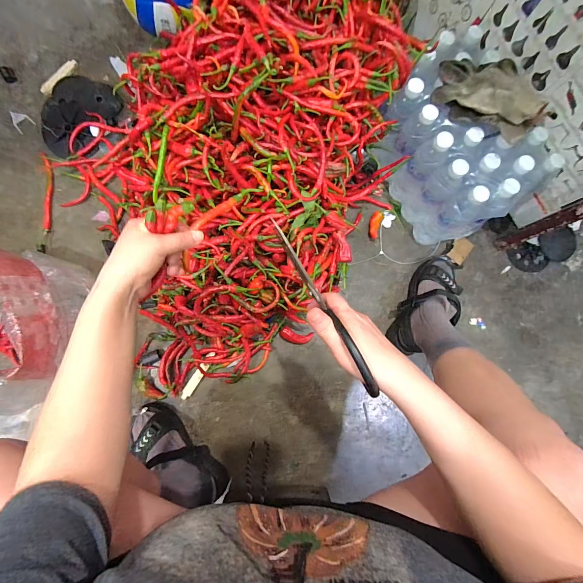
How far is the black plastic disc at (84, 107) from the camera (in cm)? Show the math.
Endpoints: (46, 146), (120, 95)
Actual size ≈ 22.1 cm
Size in pixels = √((120 − 46)² + (146 − 95)²) = 90 px
Focal length ≈ 310 px
Distance = focal length × actual size ÷ size in pixels = 310 × 22.1 ÷ 90 = 76.1 cm
